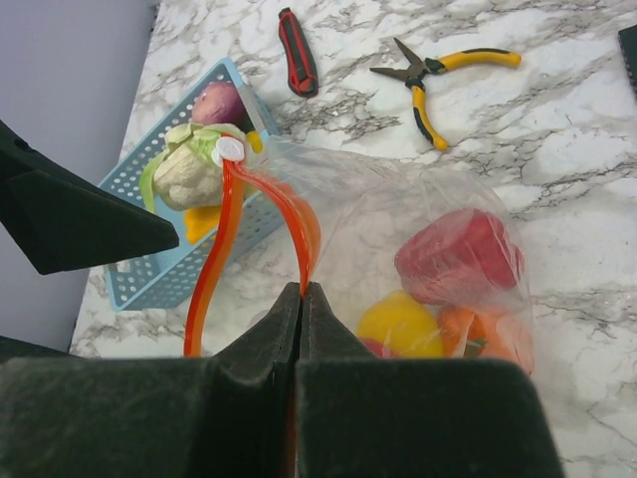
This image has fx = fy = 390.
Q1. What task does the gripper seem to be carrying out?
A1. It seems to be handling the orange-edged opening of a clear bag that holds colourful items, perhaps to open or close it.

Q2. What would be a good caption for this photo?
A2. A black gripper reaches for a clear bag of colourful produce on a marble-patterned surface, with a basket and tools nearby.

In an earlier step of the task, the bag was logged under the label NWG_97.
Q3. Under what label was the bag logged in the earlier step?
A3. NWG_97

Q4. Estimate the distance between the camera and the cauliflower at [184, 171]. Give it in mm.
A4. roughly 385 millimetres

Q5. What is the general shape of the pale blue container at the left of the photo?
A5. Rectangular, like a basket

